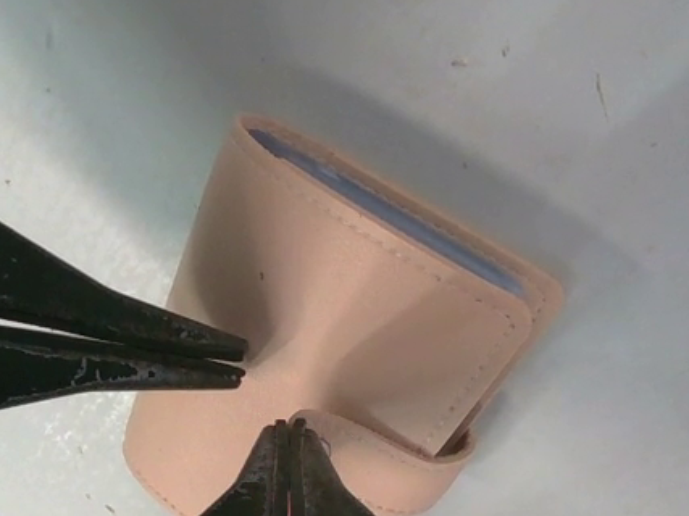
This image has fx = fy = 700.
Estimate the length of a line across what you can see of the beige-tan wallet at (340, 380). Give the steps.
Real size: about 7.8 cm
Endpoints: (173, 284), (469, 455)
Apparent size = sqrt((469 - 173)^2 + (455 - 284)^2) = 342 px
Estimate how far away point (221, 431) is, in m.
0.171
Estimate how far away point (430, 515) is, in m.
0.190
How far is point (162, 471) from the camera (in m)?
0.188
